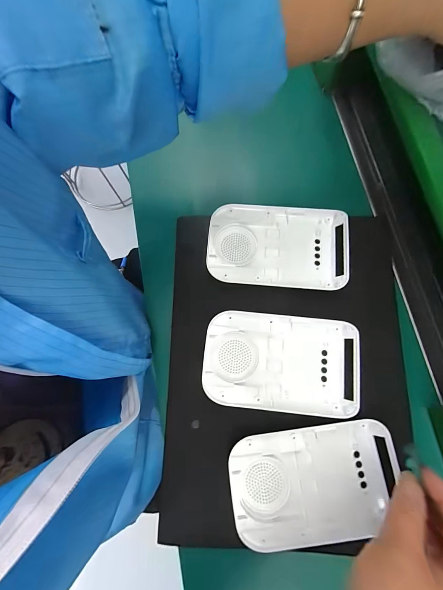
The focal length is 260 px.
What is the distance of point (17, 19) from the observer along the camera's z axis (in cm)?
12.0

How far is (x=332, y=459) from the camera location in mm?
264

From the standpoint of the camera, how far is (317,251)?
12.21 inches

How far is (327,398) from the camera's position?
27.3cm

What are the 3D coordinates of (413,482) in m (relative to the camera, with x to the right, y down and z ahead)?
(0.144, 0.141, 0.195)

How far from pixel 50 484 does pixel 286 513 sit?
8.84 inches

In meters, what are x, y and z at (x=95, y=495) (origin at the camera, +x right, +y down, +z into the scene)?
(-0.098, 0.155, 0.201)

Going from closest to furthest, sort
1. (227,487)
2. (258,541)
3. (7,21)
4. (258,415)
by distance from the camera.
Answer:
(7,21), (258,541), (227,487), (258,415)

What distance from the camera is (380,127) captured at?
1.083ft

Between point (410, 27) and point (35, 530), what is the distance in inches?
15.12

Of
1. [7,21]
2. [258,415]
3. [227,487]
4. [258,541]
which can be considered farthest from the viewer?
[258,415]

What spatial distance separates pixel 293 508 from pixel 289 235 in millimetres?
286

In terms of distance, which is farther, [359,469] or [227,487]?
[227,487]

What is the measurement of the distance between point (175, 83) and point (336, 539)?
40.8 cm

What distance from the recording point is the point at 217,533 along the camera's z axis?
25.8cm

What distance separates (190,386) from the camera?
1.156 feet

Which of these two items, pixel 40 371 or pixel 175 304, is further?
pixel 175 304

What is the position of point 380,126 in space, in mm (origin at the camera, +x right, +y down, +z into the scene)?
(201, -213, 329)

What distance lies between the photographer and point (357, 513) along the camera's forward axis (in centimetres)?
24.8

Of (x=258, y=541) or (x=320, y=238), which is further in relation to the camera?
(x=320, y=238)

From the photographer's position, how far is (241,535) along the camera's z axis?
238mm

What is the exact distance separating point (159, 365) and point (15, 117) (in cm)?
28.9

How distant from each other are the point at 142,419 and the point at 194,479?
9.3 cm
